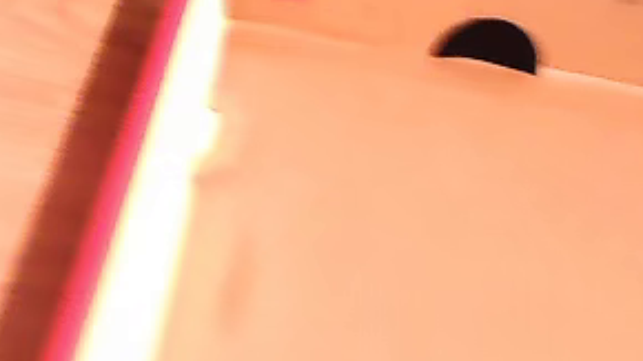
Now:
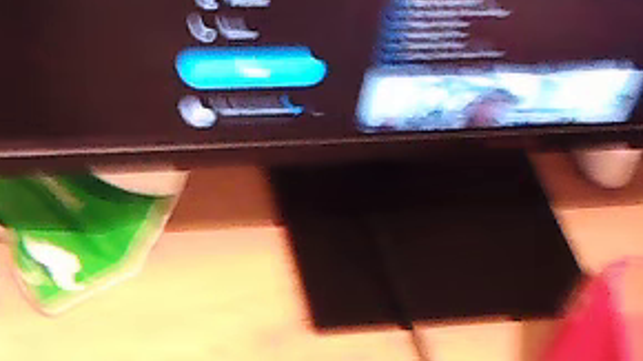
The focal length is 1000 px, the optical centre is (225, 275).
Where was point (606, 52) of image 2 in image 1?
out of view
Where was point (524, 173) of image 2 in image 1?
hidden
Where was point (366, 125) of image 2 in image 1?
out of view
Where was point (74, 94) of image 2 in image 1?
out of view
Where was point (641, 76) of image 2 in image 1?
out of view
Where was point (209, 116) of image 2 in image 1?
out of view
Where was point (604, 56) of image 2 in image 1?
out of view
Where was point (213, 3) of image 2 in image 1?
out of view
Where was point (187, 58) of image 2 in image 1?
out of view
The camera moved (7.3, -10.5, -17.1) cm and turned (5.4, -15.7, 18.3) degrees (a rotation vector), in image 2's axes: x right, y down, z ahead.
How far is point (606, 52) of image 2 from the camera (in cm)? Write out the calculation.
Same point in image 1: out of view, so can't triangulate
Depth ≈ 50.0 cm
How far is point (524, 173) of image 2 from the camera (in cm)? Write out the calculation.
Same point in image 1: hidden, so can't triangulate
Depth ≈ 68.0 cm
